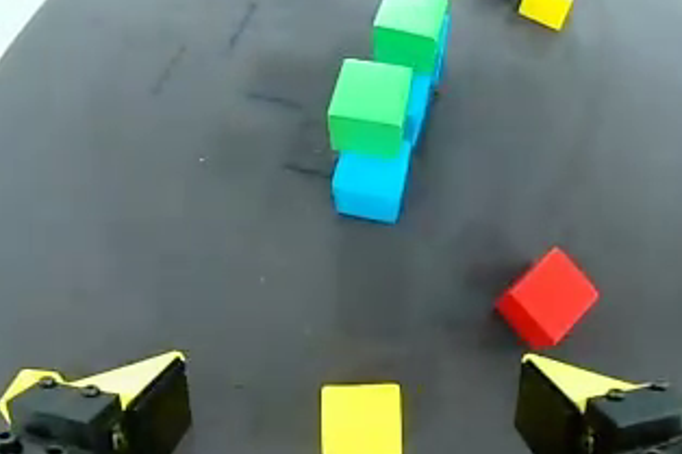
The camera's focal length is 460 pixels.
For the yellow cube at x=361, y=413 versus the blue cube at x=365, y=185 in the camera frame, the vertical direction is down.
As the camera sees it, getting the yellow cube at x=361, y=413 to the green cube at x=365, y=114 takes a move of 0 cm right, 12 cm up and 2 cm forward.
